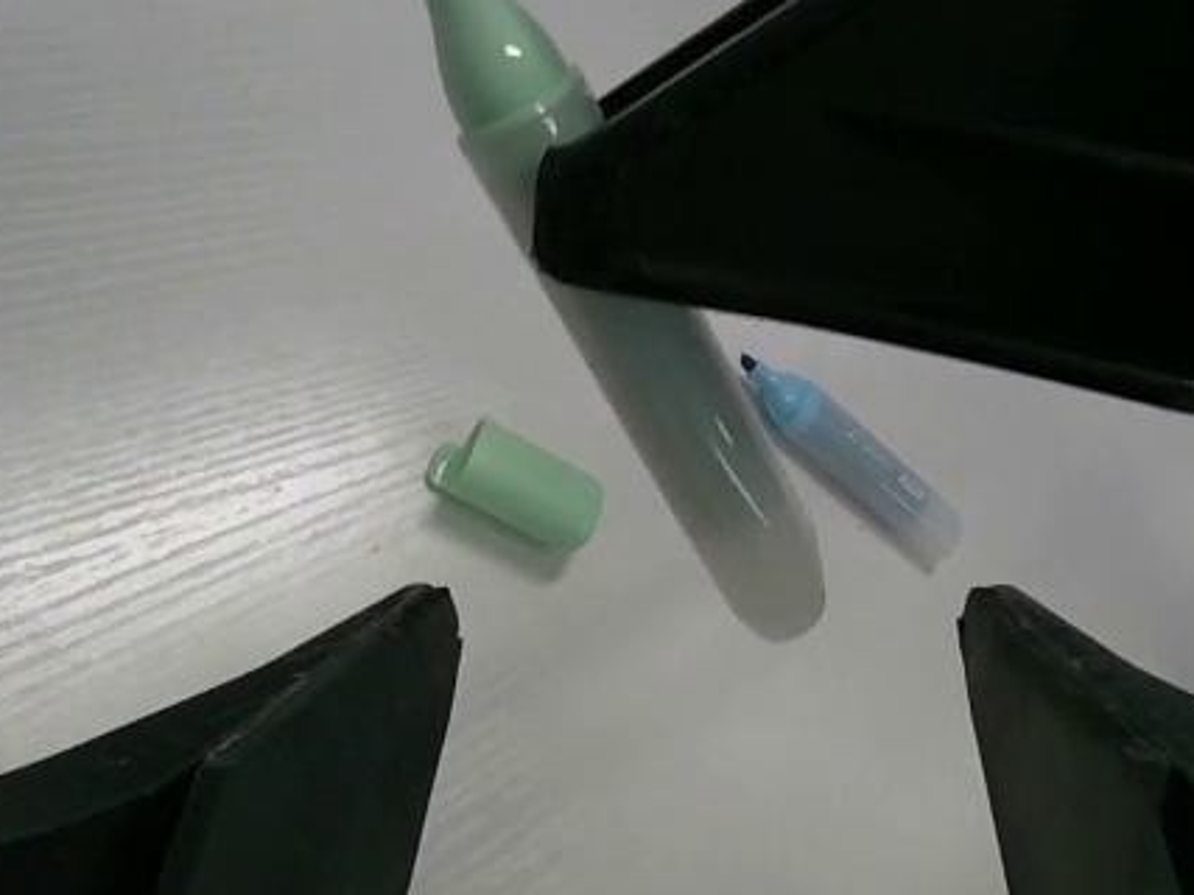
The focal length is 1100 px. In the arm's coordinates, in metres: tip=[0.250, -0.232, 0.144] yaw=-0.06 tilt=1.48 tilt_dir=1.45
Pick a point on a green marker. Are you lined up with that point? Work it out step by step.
Green marker: at (513, 90)
Going straight down, the gripper lands at: (366, 831)
Error right in the image ≈ -0.050 m, after correcting for the viewing angle (in raw pixels, the point is right of the landing spot)
Error up in the image ≈ 0.031 m
Image right, in the arm's axes = (cos(yaw), sin(yaw)) = (cos(-0.06), sin(-0.06)) = (0.998, -0.060)
Image up, in the arm's axes = (-sin(yaw), cos(yaw)) = (0.060, 0.998)
Move = error right × image right + error up × image up = -0.050 × (0.998, -0.060) + 0.031 × (0.060, 0.998) = (-0.048, 0.034) m
Target = tip + move = (0.250, -0.232) + (-0.048, 0.034) = (0.202, -0.198) m
Distance to move = √((-0.048)² + 0.034²) = 0.059 m
Lined up (within 0.02 m)? 0.059 ≥ 0.02, so no
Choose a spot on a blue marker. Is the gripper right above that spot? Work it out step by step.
Blue marker: at (826, 434)
Going straight down, the gripper lands at: (366, 831)
Error right in the image ≈ 0.126 m
Error up in the image ≈ 0.151 m
Image right, in the arm's axes = (cos(yaw), sin(yaw)) = (cos(-0.06), sin(-0.06)) = (0.998, -0.060)
Image up, in the arm's axes = (-sin(yaw), cos(yaw)) = (0.060, 0.998)
Move = error right × image right + error up × image up = 0.126 × (0.998, -0.060) + 0.151 × (0.060, 0.998) = (0.135, 0.143) m
Target = tip + move = (0.250, -0.232) + (0.135, 0.143) = (0.385, -0.089) m
Distance to move = √(0.135² + 0.143²) = 0.197 m
Lined up (within 0.02 m)? 0.197 ≥ 0.02, so no
